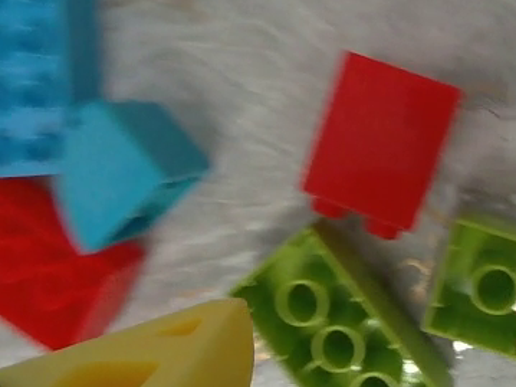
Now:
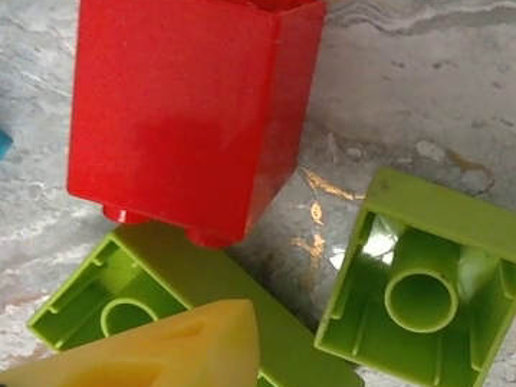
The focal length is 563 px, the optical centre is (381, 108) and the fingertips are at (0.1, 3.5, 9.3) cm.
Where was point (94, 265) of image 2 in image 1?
[287, 251]
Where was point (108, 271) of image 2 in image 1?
[294, 257]
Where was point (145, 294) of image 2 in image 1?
[319, 276]
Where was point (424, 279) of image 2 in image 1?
[499, 274]
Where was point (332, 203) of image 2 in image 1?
[444, 232]
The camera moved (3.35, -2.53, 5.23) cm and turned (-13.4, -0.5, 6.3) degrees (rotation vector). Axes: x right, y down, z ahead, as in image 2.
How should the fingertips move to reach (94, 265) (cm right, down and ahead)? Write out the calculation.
In image 1: (287, 251)
Lens distortion: small
Corrected for the turn = (287, 251) rotated by (13.4, 0.5, -6.3) degrees = (304, 125)
Disparity in x = 304 - 94 = 210 px
Pixels from centre = 304 - 381 = -77 px
Depth = (focal length * move right - pixels from centre * move ahead) / disparity = (563 * 3.35 - (-77) * 5.23) / 210 = (1886.05 - (-402.71)) / 210 = 2288.76 / 210 = 10.9 cm
Right of the camera = (x - centre x) * depth / focal length = (94 - 381) * 10.9 / 563 = -5.6 cm
Down from the camera = (y - centre y) * depth / focal length = (265 - 108) * 10.9 / 563 = 3.0 cm
Offset = (right, down, depth) - fingertips = (-5.6, 3.0, 10.9) - (0.1, 3.5, 9.3) = (-5.7, -0.5, 1.6) cm
If I closed now, would that point be between the fingertips? no
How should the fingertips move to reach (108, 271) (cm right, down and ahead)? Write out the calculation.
In image 1: (294, 257)
Lens distortion: small
Corrected for the turn = (294, 257) rotated by (13.4, 0.5, -6.3) degrees = (311, 130)
Disparity in x = 311 - 108 = 203 px
Pixels from centre = 311 - 381 = -70 px
Depth = (focal length * move right - pixels from centre * move ahead) / disparity = (563 * 3.35 - (-70) * 5.23) / 203 = (1886.05 - (-366.1)) / 203 = 2252.15 / 203 = 11.1 cm
Right of the camera = (x - centre x) * depth / focal length = (108 - 381) * 11.1 / 563 = -5.4 cm
Down from the camera = (y - centre y) * depth / focal length = (271 - 108) * 11.1 / 563 = 3.2 cm
Offset = (right, down, depth) - fingertips = (-5.4, 3.2, 11.1) - (0.1, 3.5, 9.3) = (-5.5, -0.3, 1.8) cm
If I closed now, would that point be between the fingertips? no
